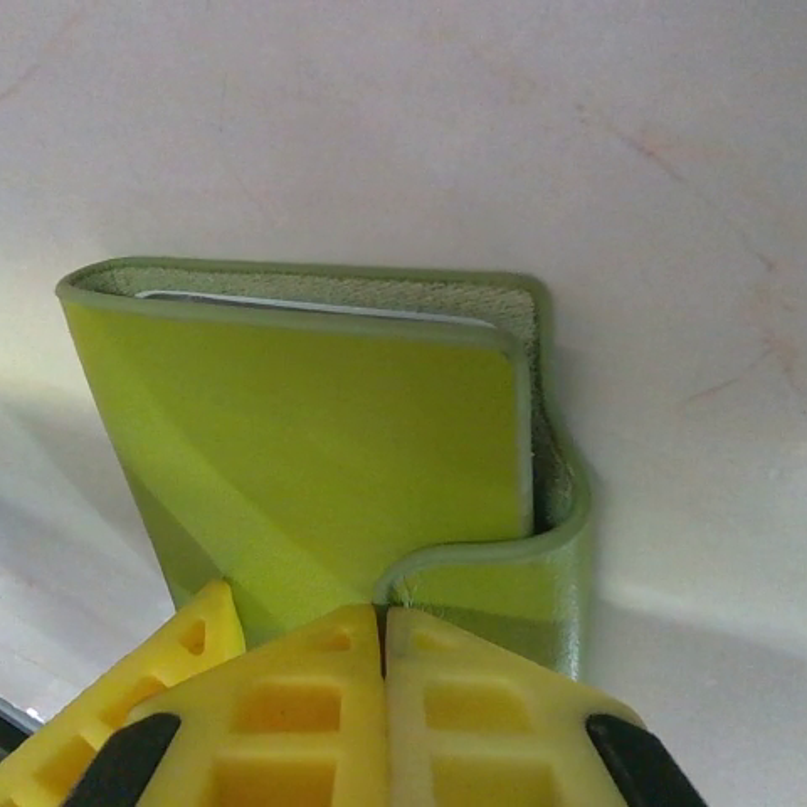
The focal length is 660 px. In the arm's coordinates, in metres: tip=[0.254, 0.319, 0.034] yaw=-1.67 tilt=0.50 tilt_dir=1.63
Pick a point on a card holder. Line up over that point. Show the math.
Card holder: pixel (327, 454)
Where the gripper would land: (403, 607)
Gap right in the image ~ -0.012 m
Gap up in the image ~ 0.024 m
Image right, in the arm's axes = (cos(yaw), sin(yaw)) = (cos(-1.67), sin(-1.67)) = (-0.099, -0.995)
Image up, in the arm's axes = (-sin(yaw), cos(yaw)) = (0.995, -0.099)
Move = gap right * image right + gap up * image up = -0.012 * (-0.099, -0.995) + 0.024 * (0.995, -0.099) = (0.025, 0.010) m
Target = tip + move = (0.254, 0.319) + (0.025, 0.010) = (0.279, 0.329) m
Length of the move = sqrt(0.025**2 + 0.010**2) = 0.027 m
Already lined up (within 0.02 m)? 0.027 >= 0.02, so no
